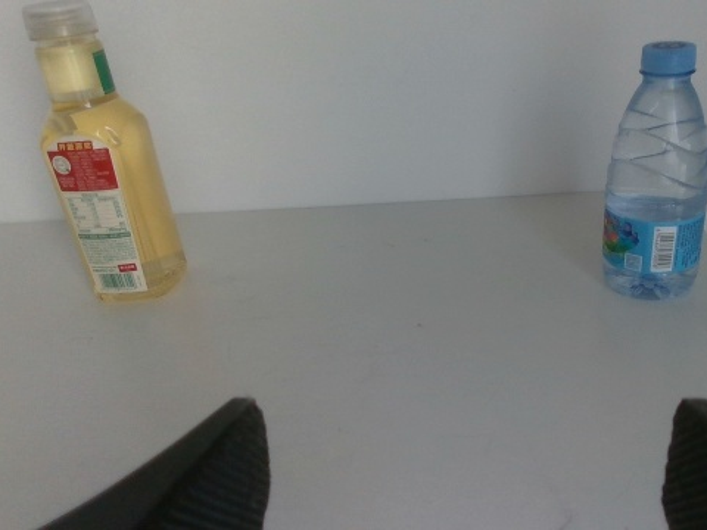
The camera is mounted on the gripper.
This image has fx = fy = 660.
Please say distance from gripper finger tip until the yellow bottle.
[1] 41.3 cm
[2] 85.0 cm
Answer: 1
